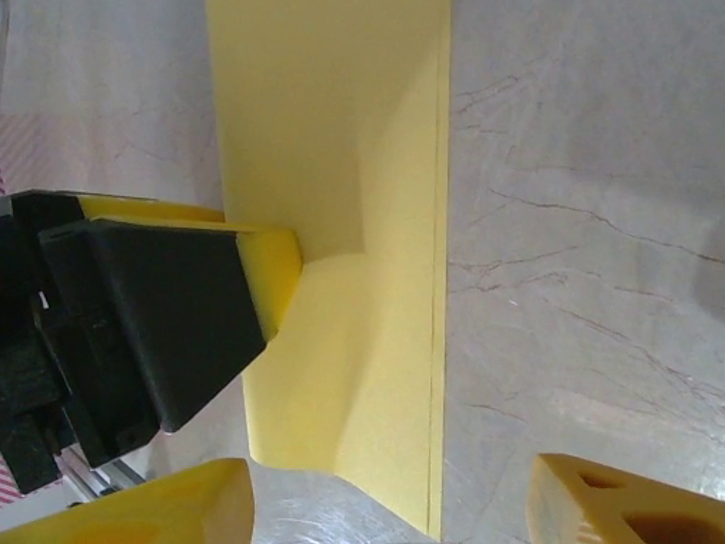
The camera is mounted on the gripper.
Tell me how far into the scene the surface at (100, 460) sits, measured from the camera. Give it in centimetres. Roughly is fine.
15 centimetres.
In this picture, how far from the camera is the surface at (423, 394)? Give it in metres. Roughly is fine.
0.17 metres.
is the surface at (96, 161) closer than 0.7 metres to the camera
Yep.
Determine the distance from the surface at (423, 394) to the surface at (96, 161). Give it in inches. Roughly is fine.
11 inches.
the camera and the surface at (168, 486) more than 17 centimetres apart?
Nope.
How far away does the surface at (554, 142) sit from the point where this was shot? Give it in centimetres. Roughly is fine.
12 centimetres.
